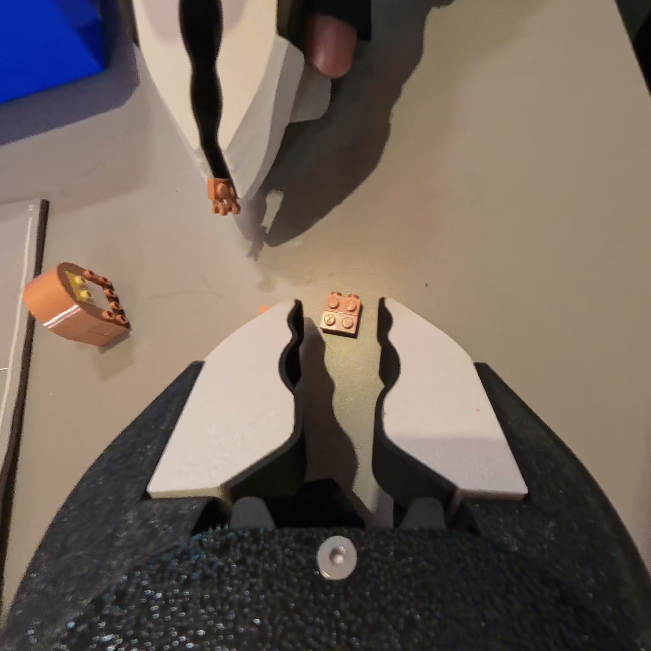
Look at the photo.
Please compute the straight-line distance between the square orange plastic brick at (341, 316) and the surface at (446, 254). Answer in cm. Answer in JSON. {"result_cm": 5.8}
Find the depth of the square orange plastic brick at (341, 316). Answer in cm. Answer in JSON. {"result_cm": 15.0}
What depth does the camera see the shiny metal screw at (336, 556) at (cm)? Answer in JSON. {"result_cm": 5.1}
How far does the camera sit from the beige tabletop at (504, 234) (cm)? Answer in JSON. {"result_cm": 15.4}
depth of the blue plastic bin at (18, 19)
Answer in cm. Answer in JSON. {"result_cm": 18.0}
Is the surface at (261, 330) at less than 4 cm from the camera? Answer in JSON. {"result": false}
